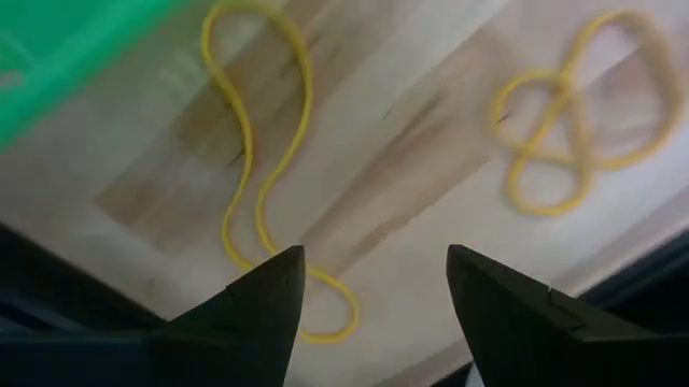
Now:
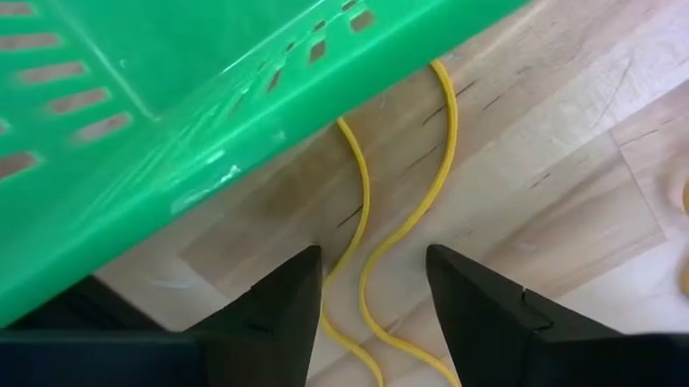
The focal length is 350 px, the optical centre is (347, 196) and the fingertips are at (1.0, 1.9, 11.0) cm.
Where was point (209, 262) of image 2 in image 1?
[123, 207]
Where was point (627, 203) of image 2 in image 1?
[457, 129]
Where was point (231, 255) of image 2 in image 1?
[142, 199]
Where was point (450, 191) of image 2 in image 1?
[315, 130]
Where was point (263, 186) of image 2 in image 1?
[160, 135]
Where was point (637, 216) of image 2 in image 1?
[467, 139]
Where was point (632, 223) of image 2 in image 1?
[464, 145]
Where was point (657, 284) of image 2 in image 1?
[490, 195]
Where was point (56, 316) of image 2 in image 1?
out of view
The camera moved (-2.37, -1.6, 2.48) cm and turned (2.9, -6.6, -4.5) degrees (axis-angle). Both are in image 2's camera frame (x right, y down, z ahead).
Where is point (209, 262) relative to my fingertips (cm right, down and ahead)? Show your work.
Match in image 1: (123, 207)
Lens distortion: small
With the camera's turn undone = (123, 207) rotated by (-2.9, 6.6, 4.5) degrees = (175, 208)
Shift in y = 208 - 262 = -54 px
Pixels from centre = 208 - 196 = 12 px
Depth = (focal length * move down - pixels from centre * move ahead) / shift = (350 * (-1.6) - 12 * 2.48) / (-54) = (-560 - 29.76) / (-54) = -589.76 / (-54) = 10.9 cm
Right of the camera = (x - centre x) * depth / focal length = (209 - 347) * 10.9 / 350 = -4.3 cm
Down from the camera = (y - centre y) * depth / focal length = (262 - 196) * 10.9 / 350 = 2.1 cm
From the fingertips = (right, down, depth) - fingertips = (-4.3, 2.1, 10.9) - (1.0, 1.9, 11.0) = (-5.3, 0.2, -0.1) cm
Between the fingers? no
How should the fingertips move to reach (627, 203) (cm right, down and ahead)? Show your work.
Match in image 1: (457, 129)
Lens distortion: small
With the camera's turn undone = (457, 129) rotated by (-2.9, 6.6, 4.5) degrees = (507, 155)
Shift in x = 507 - 627 = -120 px
Pixels from centre = 507 - 347 = 160 px
Depth = (focal length * move right - pixels from centre * move ahead) / shift = (350 * (-2.37) - 160 * 2.48) / (-120) = (-829.5 - 396.8) / (-120) = -1226.3 / (-120) = 10.2 cm
Right of the camera = (x - centre x) * depth / focal length = (627 - 347) * 10.2 / 350 = 8.2 cm
Down from the camera = (y - centre y) * depth / focal length = (203 - 196) * 10.2 / 350 = 0.2 cm
From the fingertips = (right, down, depth) - fingertips = (8.2, 0.2, 10.2) - (1.0, 1.9, 11.0) = (7.2, -1.7, -0.8) cm
Between the fingers? no
